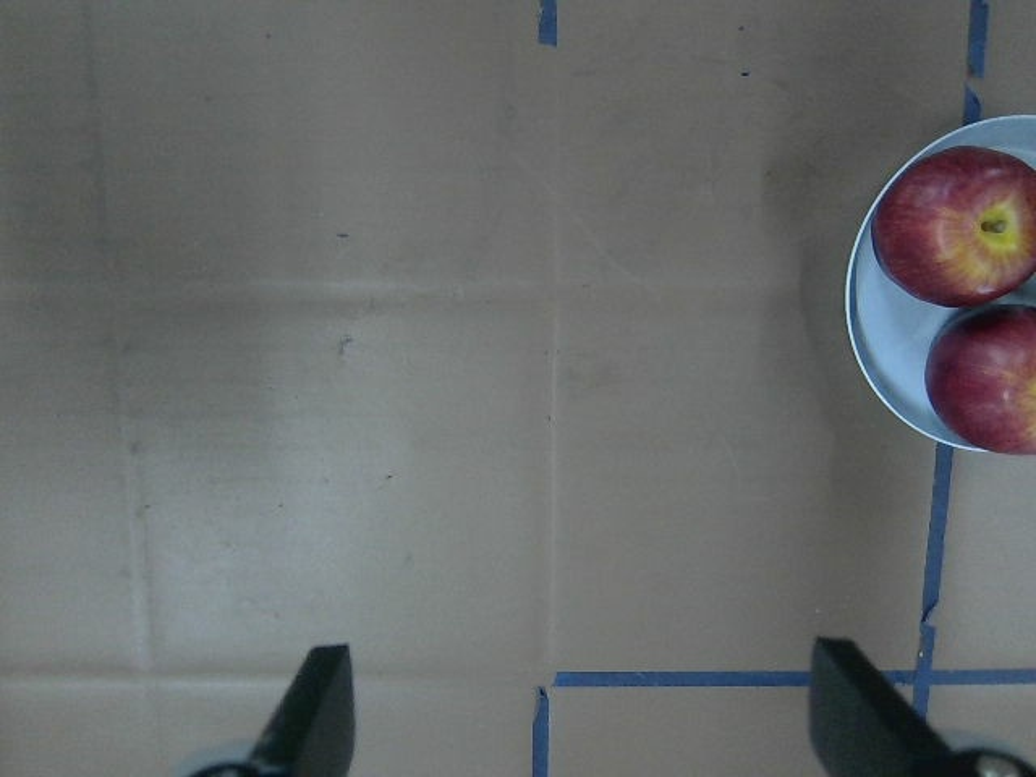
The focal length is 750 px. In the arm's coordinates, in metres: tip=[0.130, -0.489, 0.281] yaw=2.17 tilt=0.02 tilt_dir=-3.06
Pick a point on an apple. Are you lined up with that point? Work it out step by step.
Apple: at (955, 222)
Spot straight below the gripper: (540, 448)
Offset right in the picture ≈ 0.197 m
Offset up in the picture ≈ 0.117 m
Picture right, in the arm's axes = (cos(yaw), sin(yaw)) = (cos(2.17), sin(2.17)) = (-0.564, 0.826)
Picture up, in the arm's axes = (-sin(yaw), cos(yaw)) = (-0.826, -0.564)
Move = offset right × picture right + offset up × picture up = 0.197 × (-0.564, 0.826) + 0.117 × (-0.826, -0.564) = (-0.208, 0.097) m
Target = tip + move = (0.130, -0.489) + (-0.208, 0.097) = (-0.078, -0.392) m
Length of the move = √((-0.208)² + 0.097²) = 0.230 m
Lined up (within 0.02 m)? 0.230 ≥ 0.02, so no
